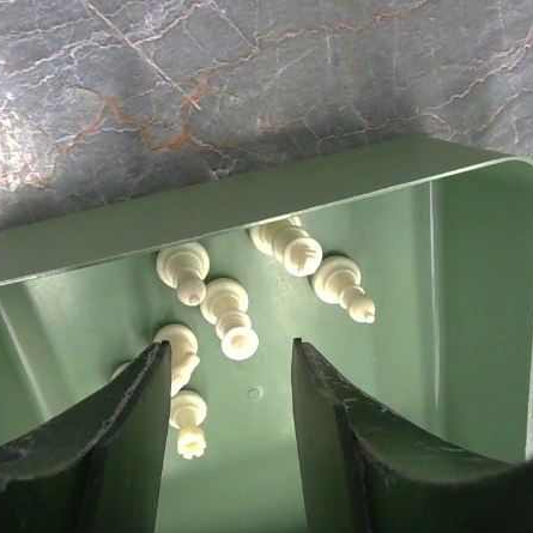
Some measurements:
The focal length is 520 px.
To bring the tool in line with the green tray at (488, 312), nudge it right.
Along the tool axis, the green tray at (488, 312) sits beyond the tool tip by 36mm.
